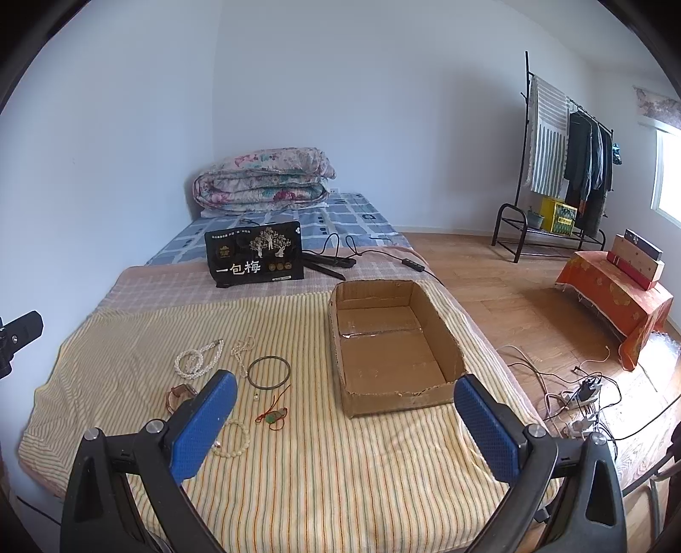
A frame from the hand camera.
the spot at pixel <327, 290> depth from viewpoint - 60.8 cm
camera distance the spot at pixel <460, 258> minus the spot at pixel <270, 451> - 130.9 cm
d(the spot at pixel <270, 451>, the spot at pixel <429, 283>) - 51.1 cm
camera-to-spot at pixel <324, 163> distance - 120.2 cm
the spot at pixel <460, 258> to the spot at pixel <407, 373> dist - 142.8 cm
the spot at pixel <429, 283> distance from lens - 62.4 cm
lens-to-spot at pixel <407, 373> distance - 38.7 cm
